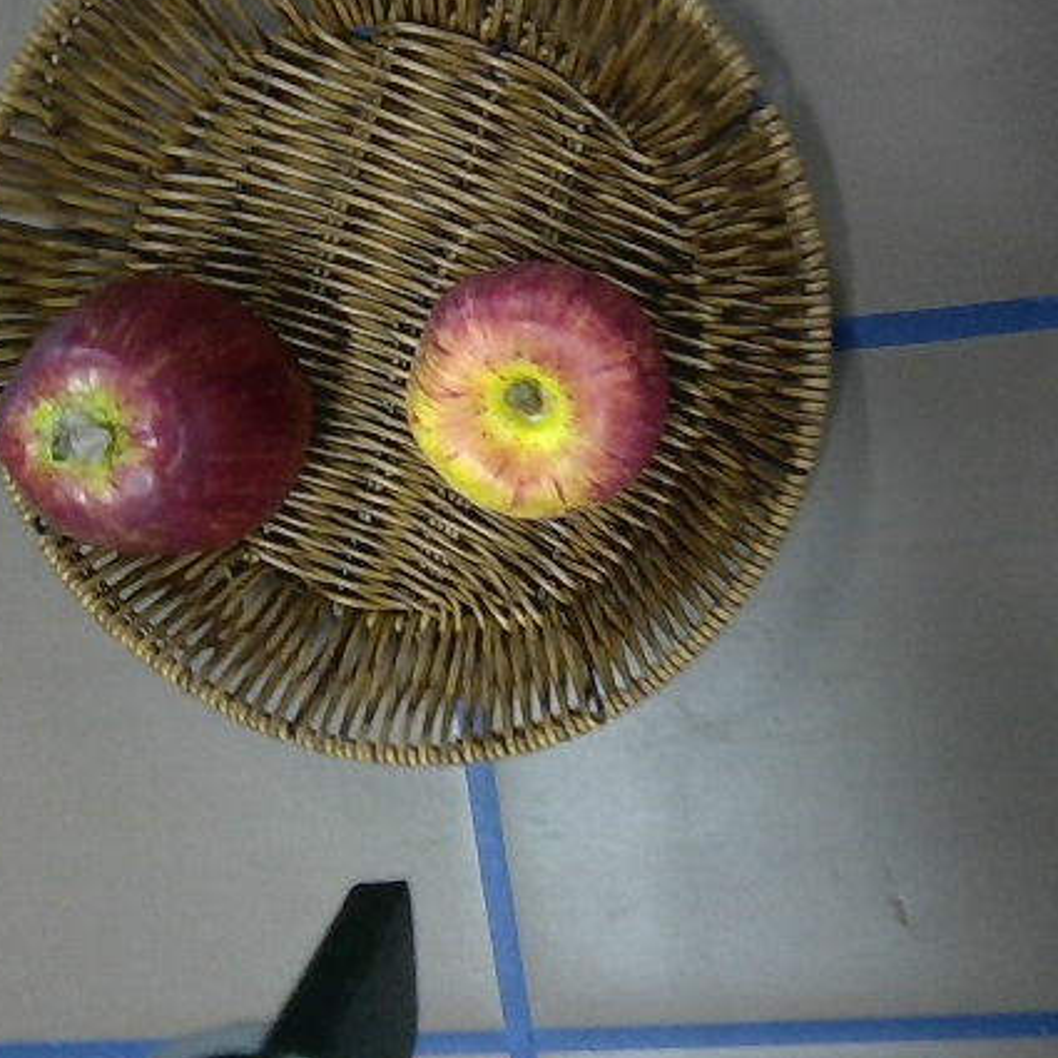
How wide is the apple at (155, 414), so I know how far to open the claw?
7.6 cm
What's the depth of the apple at (155, 414) in this frame?
28.9 cm
Distance of the basket at (327, 128) from the lens?
34.0 cm
